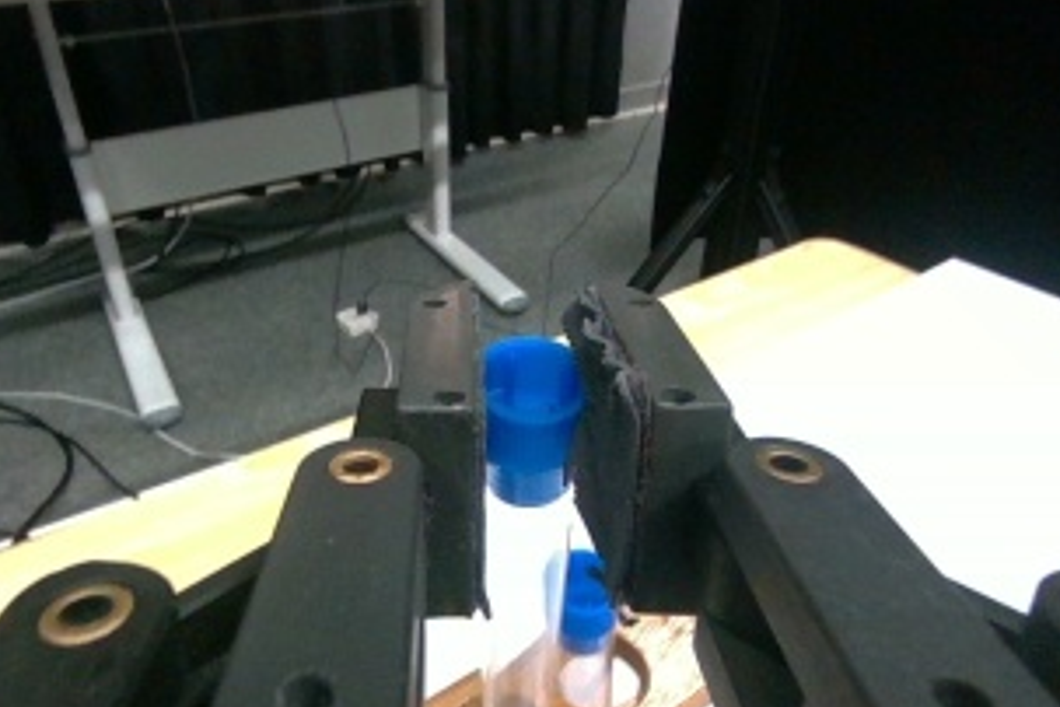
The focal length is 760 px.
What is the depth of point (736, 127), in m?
1.400
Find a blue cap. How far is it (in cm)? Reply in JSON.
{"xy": [533, 383], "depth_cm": 9.0}
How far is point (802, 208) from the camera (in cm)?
141.3
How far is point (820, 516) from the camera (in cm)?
6.4
